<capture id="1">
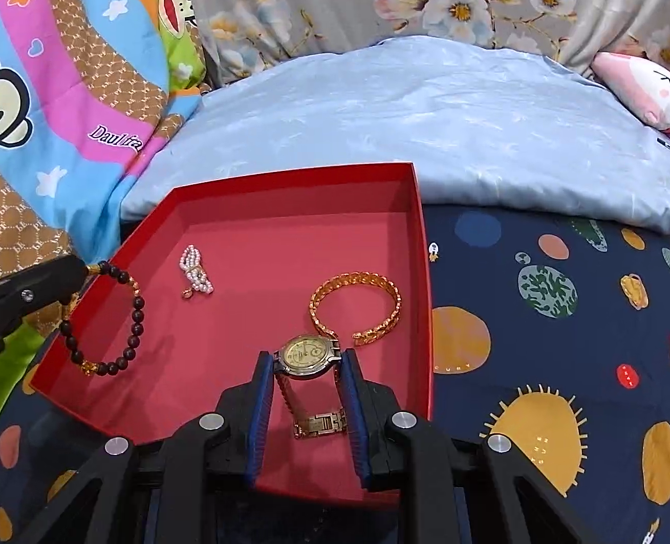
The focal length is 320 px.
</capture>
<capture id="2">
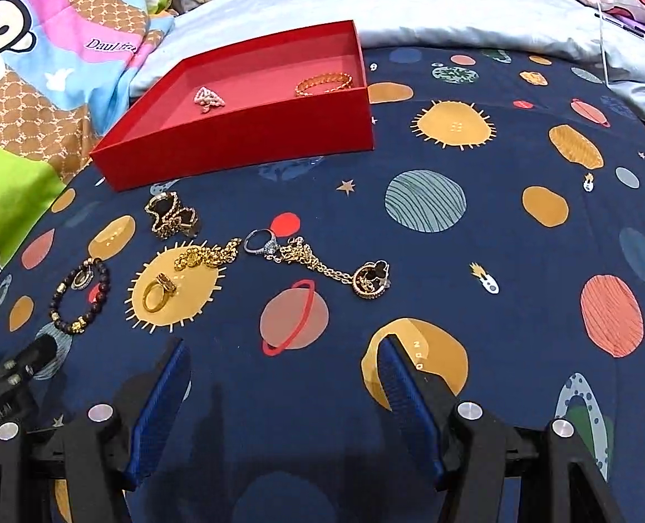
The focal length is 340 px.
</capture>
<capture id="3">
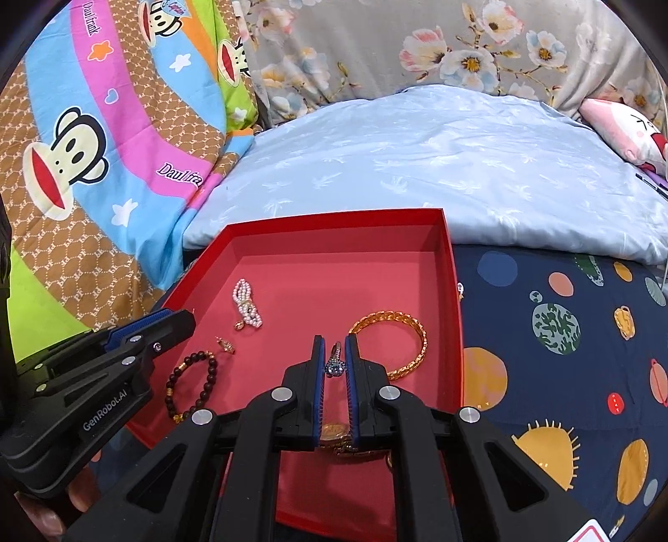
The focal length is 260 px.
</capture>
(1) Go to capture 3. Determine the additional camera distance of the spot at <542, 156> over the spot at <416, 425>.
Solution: around 24.8 centimeters
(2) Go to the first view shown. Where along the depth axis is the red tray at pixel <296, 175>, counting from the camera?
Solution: around 26.7 centimeters
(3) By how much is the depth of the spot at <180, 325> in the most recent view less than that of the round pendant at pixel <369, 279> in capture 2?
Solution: 4.1 centimeters
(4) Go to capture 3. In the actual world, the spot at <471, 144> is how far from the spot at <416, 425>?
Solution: around 47.0 centimeters
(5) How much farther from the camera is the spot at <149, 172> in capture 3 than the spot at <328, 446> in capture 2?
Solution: 24.8 centimeters
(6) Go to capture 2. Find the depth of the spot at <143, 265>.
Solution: around 21.1 centimeters
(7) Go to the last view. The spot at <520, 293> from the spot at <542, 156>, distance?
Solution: around 33.6 centimeters
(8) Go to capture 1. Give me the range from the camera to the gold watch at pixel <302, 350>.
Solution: around 11.9 centimeters
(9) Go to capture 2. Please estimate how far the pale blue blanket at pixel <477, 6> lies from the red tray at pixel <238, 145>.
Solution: around 49.9 centimeters
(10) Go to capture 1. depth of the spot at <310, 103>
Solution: around 47.1 centimeters
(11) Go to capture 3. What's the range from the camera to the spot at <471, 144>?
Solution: around 36.7 centimeters
